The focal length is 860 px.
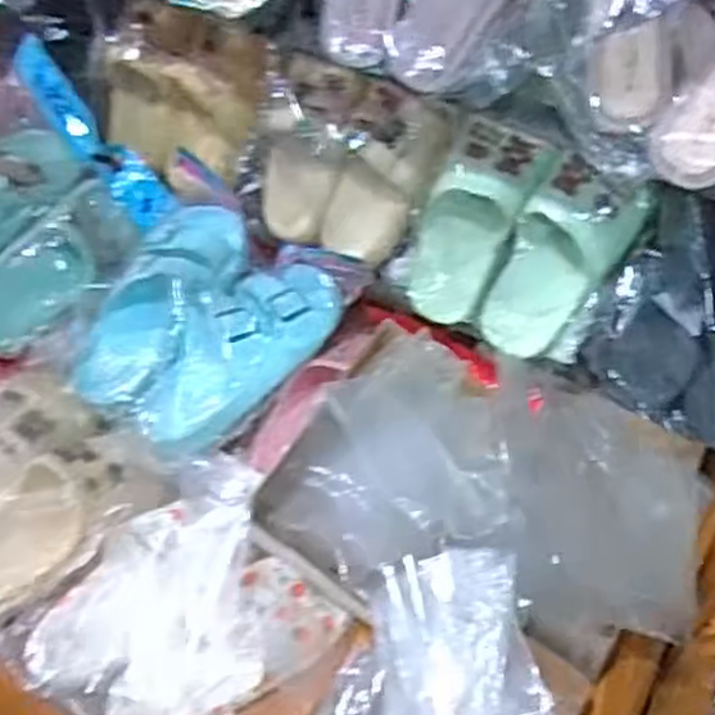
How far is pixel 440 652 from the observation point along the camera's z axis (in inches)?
24.98

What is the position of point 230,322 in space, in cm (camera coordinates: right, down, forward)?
(-12.4, -3.4, 84.3)

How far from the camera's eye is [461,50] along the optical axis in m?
0.676

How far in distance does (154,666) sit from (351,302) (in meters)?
0.405

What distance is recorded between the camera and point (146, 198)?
0.957 meters

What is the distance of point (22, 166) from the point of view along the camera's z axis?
3.127 ft

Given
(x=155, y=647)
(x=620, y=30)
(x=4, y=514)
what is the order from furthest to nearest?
1. (x=4, y=514)
2. (x=155, y=647)
3. (x=620, y=30)

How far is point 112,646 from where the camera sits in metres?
0.709

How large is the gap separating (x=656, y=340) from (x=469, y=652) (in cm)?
32.2

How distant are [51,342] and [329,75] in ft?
1.268

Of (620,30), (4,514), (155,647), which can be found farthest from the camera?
(4,514)

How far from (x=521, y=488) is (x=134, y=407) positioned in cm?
38.0

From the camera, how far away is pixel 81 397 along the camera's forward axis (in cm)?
88.5

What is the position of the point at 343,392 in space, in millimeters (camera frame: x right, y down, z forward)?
(-12, 29, 720)

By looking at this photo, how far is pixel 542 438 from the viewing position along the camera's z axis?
2.485ft

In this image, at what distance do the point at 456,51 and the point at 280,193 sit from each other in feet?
1.023

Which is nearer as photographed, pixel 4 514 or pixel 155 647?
pixel 155 647

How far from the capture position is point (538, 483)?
73.7 centimetres

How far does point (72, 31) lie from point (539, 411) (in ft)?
2.218

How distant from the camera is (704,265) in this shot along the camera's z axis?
0.690m

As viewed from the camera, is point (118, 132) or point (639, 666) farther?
point (118, 132)

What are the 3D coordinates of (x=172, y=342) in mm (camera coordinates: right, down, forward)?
(-183, -15, 858)

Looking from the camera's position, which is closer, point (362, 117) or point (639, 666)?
point (639, 666)
